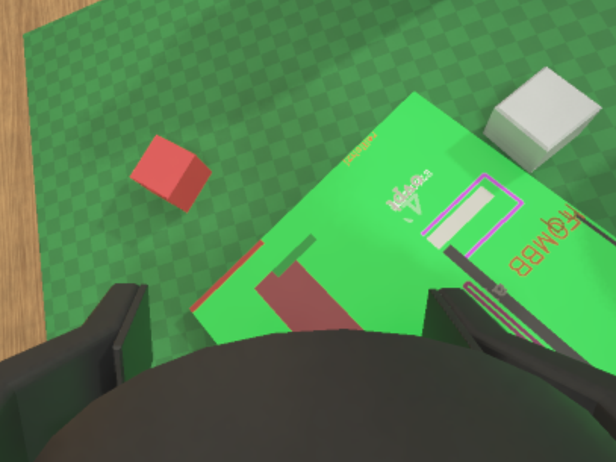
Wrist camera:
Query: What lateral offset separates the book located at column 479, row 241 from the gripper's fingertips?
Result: Right: 0.083 meters
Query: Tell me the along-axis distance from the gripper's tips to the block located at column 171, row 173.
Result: Approximately 0.109 meters
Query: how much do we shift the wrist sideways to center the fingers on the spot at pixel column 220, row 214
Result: Left: 0.024 meters
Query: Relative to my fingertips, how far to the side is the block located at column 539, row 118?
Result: Right: 0.101 meters
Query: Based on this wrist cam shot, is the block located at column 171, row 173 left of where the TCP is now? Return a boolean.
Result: True
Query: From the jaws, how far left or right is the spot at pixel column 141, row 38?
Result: Left: 0.075 meters
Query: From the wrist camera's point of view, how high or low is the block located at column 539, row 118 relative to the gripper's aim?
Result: Up: 0.041 meters
